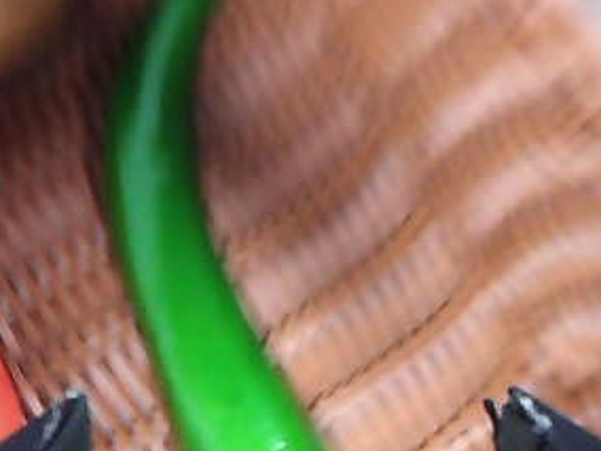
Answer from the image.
What's the z-distance of the point at x=79, y=388 from the camera? Measure in centimetres.
Answer: 22.7
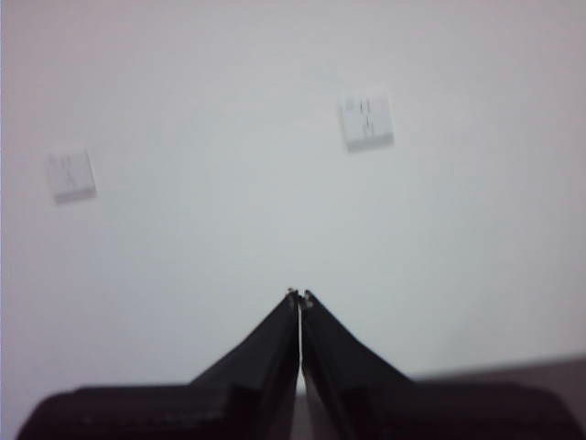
What's the z-distance of the point at x=206, y=206 from the camera? Measure in centimetres.
Answer: 75.8
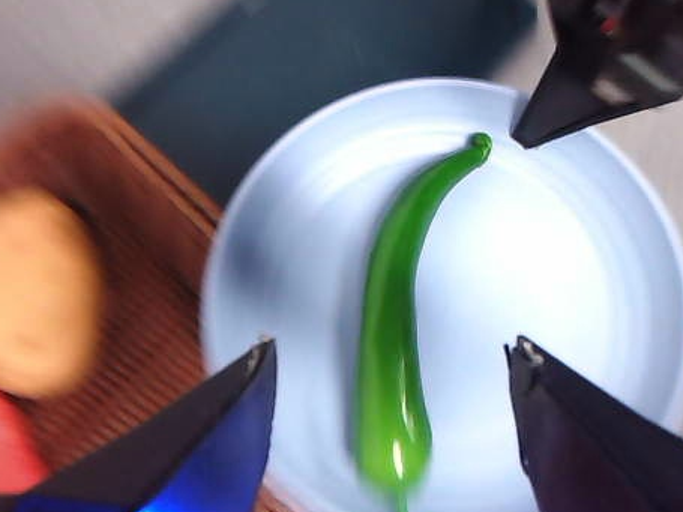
What's the z-distance of the point at x=257, y=18 from the camera? Measure in centimetres.
Answer: 43.1
